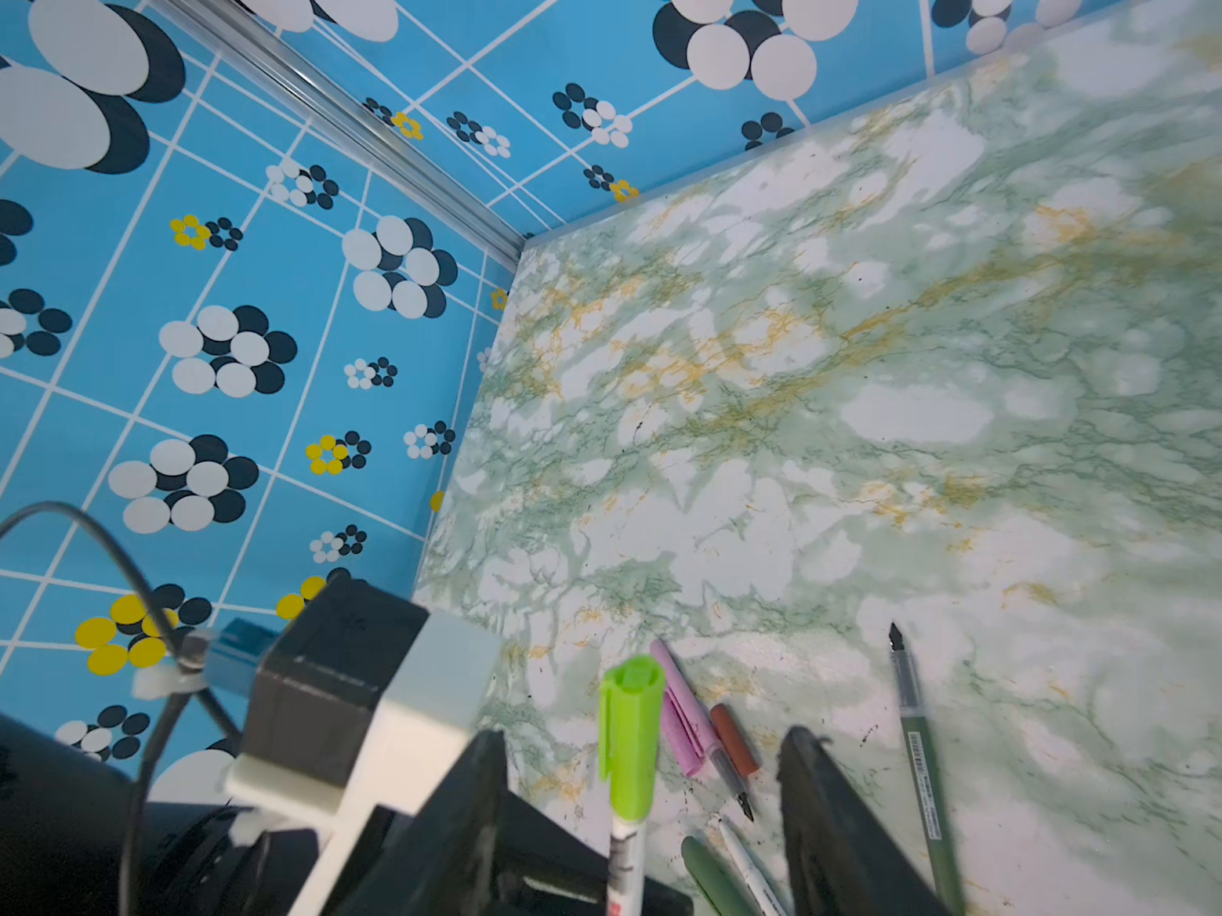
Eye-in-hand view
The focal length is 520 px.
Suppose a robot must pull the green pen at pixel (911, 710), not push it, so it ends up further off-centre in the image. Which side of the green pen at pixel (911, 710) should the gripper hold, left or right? Right.
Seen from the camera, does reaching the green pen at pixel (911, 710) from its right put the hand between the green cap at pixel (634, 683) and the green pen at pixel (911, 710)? No.
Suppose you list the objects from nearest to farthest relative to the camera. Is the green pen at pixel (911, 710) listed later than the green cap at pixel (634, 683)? Yes.
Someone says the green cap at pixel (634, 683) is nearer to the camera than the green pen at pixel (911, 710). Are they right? Yes.
